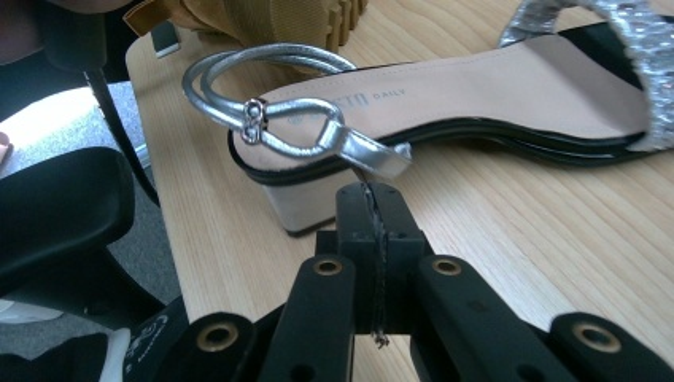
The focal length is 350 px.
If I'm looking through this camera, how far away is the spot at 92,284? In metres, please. Estimated at 0.324 metres.
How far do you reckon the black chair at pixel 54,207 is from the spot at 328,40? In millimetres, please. It comes to 227 millimetres.
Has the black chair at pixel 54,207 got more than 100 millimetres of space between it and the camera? Yes
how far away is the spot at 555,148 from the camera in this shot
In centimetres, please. Roughly 16.1 centimetres from the viewpoint.
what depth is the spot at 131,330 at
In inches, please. Approximately 11.4 inches.
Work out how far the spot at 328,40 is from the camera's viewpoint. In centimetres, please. Looks like 22.8 centimetres.
